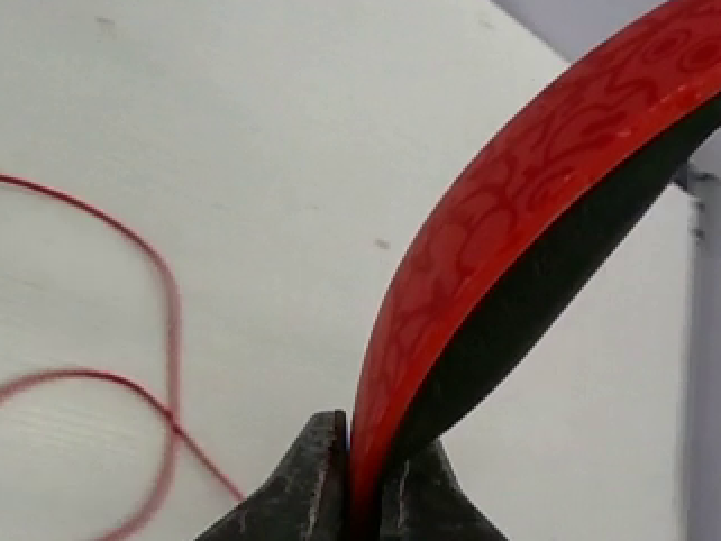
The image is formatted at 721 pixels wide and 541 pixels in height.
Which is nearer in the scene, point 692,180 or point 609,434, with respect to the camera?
point 609,434

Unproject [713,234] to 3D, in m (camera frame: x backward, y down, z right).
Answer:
(-0.903, -0.037, 0.368)

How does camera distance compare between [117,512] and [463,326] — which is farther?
[117,512]

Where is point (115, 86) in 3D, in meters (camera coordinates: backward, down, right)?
(-0.459, -0.092, -0.123)

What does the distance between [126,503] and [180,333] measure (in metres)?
0.090

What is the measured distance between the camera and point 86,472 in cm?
41.9

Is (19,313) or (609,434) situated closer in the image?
(19,313)

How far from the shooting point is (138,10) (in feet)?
1.555

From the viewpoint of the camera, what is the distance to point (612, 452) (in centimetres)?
71.1

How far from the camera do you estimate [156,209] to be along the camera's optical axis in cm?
46.5

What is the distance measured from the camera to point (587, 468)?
0.683 metres

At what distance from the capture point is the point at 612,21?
0.676 metres

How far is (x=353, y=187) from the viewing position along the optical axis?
55.7 centimetres

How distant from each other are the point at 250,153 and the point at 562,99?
1.361 ft

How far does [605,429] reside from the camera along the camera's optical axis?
27.82 inches

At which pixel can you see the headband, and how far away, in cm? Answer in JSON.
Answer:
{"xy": [560, 173], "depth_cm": 9.6}

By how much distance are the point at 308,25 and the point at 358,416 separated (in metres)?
0.465

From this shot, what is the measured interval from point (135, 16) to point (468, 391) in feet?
1.356
